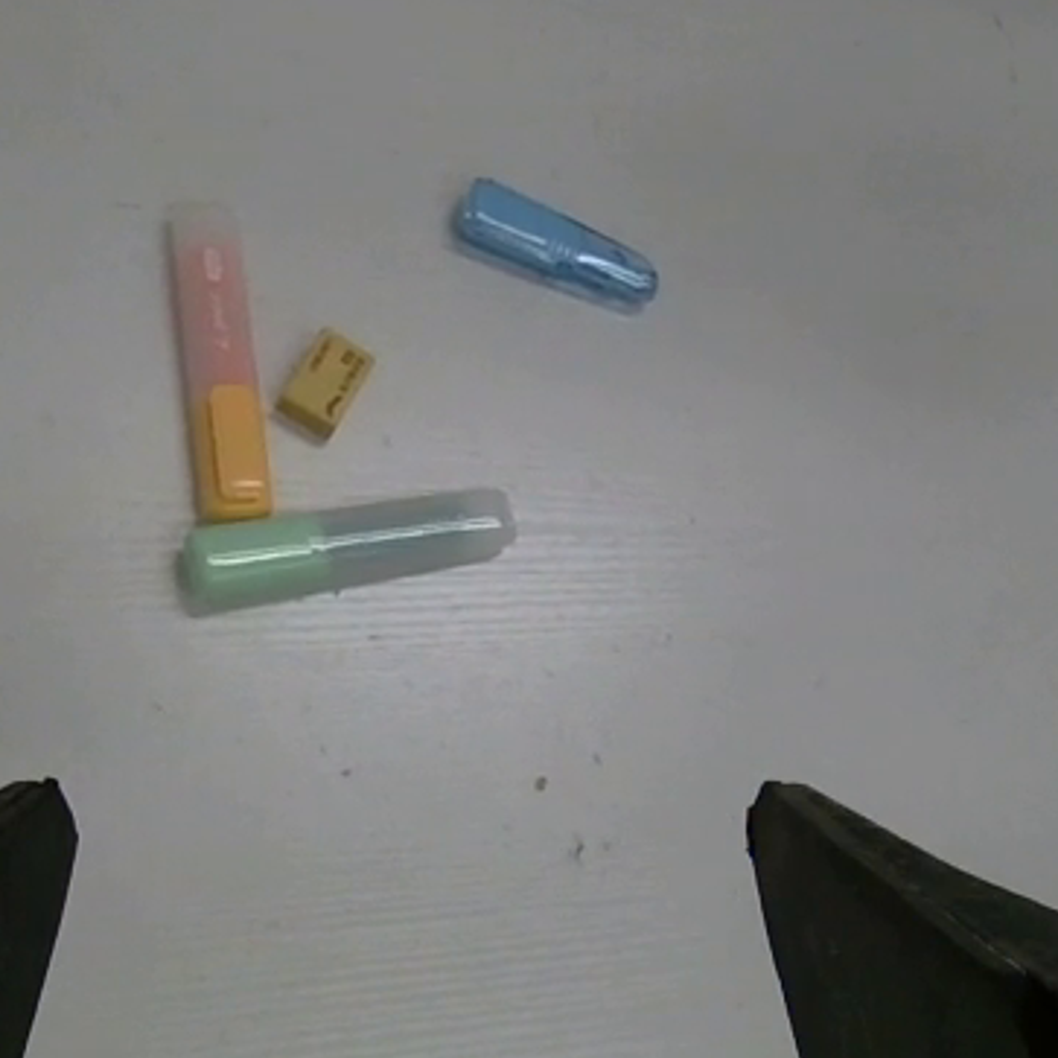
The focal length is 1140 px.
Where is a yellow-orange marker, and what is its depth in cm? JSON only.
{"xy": [202, 234], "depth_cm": 39.7}
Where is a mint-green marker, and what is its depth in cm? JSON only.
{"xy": [333, 549], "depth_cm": 38.2}
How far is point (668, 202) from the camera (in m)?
0.48
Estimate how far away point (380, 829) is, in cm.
38.2
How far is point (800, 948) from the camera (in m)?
0.13
